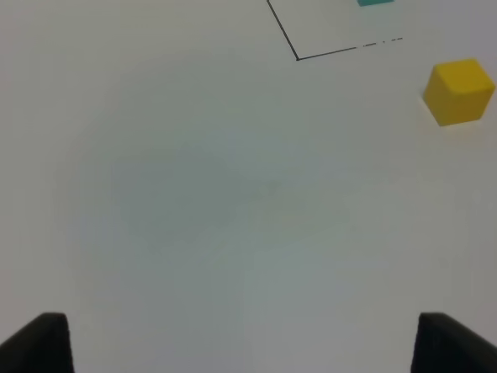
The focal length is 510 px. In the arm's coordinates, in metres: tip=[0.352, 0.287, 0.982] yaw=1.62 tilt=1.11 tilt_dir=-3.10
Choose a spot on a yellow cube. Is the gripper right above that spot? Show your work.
Yellow cube: pixel (459, 92)
Going straight down, the gripper lands: below the picture
Gap right in the picture ≈ 0.196 m
Gap up in the picture ≈ 0.301 m
Picture right, in the arm's axes = (cos(yaw), sin(yaw)) = (cos(1.62), sin(1.62)) = (-0.049, 0.999)
Picture up, in the arm's axes = (-sin(yaw), cos(yaw)) = (-0.999, -0.049)
Move = gap right * picture right + gap up * picture up = 0.196 * (-0.049, 0.999) + 0.301 * (-0.999, -0.049) = (-0.310, 0.181) m
Target = tip + move = (0.352, 0.287) + (-0.310, 0.181) = (0.042, 0.468) m
Length of the move = sqrt((-0.310)^2 + 0.181^2) = 0.359 m
Lined up (within 0.02 m)? 0.359 >= 0.02, so no
